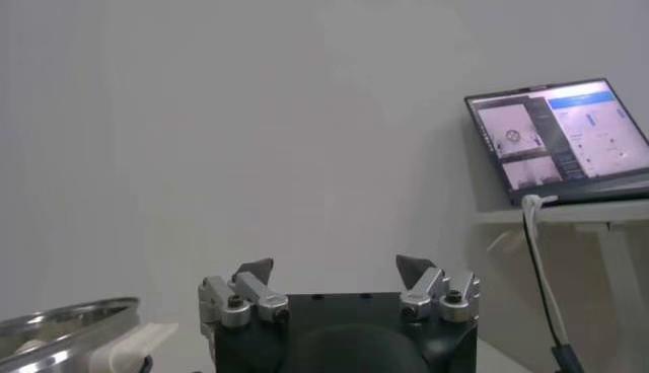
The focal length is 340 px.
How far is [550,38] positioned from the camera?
795 millimetres

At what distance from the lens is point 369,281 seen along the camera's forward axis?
0.679m

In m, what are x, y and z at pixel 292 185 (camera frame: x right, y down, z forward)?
(-0.069, -0.013, 0.670)

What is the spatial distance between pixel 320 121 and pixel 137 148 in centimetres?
36.1

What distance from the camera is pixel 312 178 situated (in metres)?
0.678

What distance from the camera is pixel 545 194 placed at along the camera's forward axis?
0.633m

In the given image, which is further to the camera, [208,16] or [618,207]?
[208,16]

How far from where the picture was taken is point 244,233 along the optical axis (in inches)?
25.58

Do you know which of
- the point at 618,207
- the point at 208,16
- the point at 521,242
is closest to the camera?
the point at 618,207

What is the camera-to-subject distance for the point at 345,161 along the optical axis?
0.691 metres

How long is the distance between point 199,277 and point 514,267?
0.617 meters

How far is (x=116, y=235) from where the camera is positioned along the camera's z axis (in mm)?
622

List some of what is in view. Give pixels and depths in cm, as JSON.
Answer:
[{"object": "laptop", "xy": [558, 132], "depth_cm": 69.0}]

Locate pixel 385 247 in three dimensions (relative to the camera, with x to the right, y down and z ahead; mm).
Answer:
(121, 114, 688)

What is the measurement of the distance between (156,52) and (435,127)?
59.4 centimetres

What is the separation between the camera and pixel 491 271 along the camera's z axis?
713 millimetres

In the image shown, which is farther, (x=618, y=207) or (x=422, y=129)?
(x=422, y=129)

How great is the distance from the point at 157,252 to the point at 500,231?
26.24 inches
